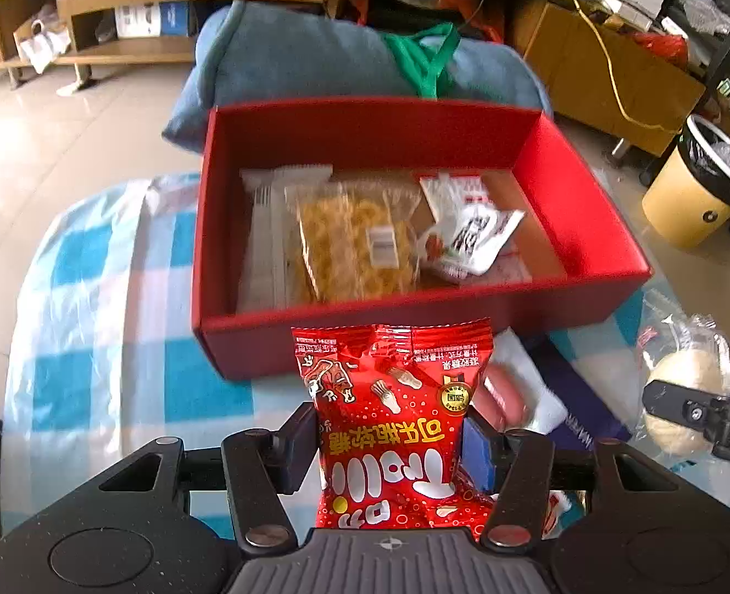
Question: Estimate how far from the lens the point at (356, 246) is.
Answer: About 24.5 centimetres.

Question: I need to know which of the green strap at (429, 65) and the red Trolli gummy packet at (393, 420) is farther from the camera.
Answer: The green strap.

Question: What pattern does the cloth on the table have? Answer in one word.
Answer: Checked

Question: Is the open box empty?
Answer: No, it holds packets.

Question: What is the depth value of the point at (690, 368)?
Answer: About 15.4 centimetres.

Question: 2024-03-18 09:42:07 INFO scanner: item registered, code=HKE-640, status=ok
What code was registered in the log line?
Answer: HKE-640

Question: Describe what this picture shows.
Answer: A black gripper holds a red candy packet in front of an open red box of packaged snacks on a covered table.

